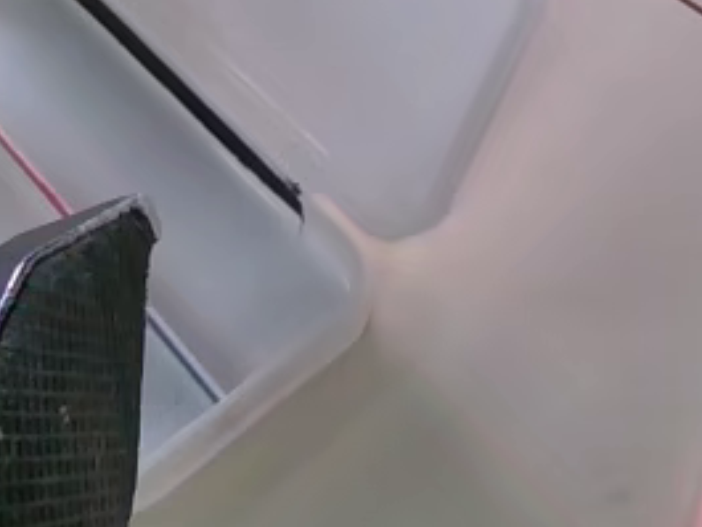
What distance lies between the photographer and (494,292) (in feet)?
0.89

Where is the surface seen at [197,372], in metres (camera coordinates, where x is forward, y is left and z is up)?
(0.253, 0.036, -0.025)

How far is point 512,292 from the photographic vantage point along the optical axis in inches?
10.68

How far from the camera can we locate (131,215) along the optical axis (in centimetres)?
10.1

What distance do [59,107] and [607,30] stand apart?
16.8 cm

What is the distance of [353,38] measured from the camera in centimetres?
24.1

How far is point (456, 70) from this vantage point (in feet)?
0.73

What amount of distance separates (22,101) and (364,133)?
107 mm

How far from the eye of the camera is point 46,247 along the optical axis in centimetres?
8.5

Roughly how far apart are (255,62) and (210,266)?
5.3 centimetres

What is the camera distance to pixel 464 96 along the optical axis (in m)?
0.22

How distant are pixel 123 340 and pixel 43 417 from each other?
0.02 metres

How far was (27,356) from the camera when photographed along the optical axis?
3.06 inches

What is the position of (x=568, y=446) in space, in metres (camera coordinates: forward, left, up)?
(0.251, -0.052, -0.043)

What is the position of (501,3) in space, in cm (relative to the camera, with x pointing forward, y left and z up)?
(21.1, -3.1, 5.4)

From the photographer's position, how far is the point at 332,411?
0.826ft

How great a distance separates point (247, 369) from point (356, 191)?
50mm

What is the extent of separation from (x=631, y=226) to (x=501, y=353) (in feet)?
0.18
